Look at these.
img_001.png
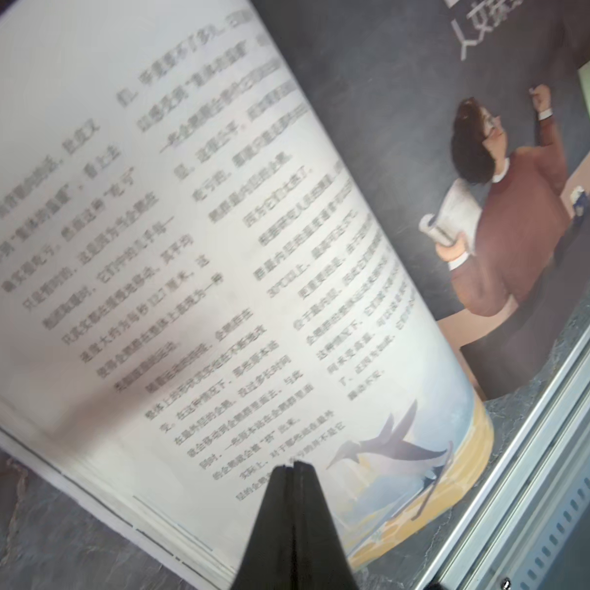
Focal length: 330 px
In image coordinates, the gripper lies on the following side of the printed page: right.
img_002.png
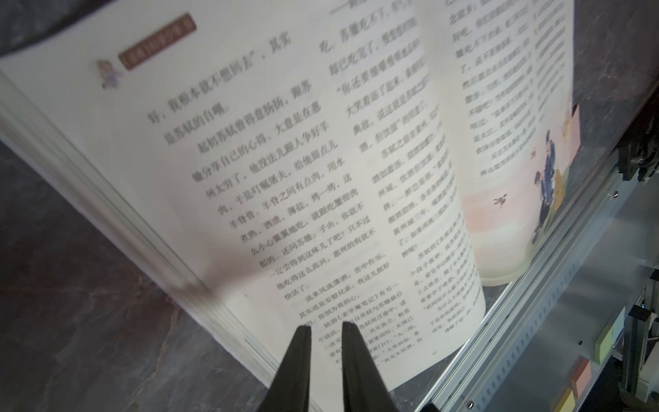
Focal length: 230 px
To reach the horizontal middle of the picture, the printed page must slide left.
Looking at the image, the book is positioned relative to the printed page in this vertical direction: down.
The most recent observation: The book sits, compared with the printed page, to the left in the photo.
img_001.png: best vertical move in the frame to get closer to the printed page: up
